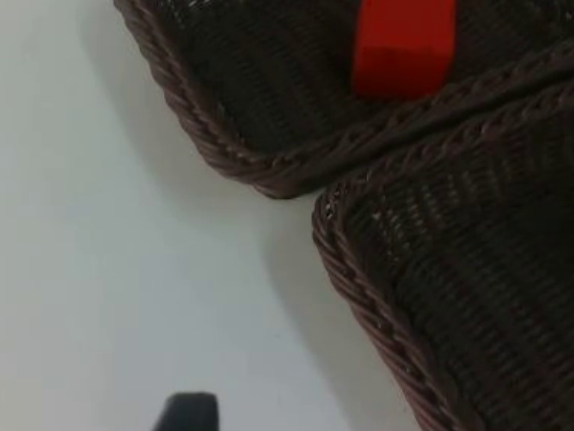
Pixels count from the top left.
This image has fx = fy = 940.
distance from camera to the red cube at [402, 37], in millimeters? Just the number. 511
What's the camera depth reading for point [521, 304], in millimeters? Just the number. 483
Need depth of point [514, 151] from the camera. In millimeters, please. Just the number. 497
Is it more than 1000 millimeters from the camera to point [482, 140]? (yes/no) no
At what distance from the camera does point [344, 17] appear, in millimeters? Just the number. 591
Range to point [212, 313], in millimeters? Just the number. 496
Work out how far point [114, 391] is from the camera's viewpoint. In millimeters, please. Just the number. 471
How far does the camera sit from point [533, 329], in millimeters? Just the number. 477
